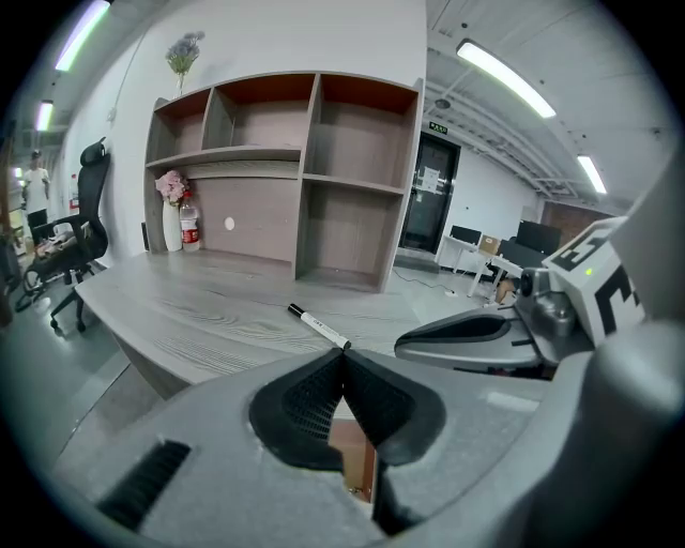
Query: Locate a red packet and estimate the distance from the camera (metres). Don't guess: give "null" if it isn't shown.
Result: null
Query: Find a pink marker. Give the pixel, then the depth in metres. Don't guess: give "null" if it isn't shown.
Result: null
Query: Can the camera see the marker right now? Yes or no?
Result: Yes.
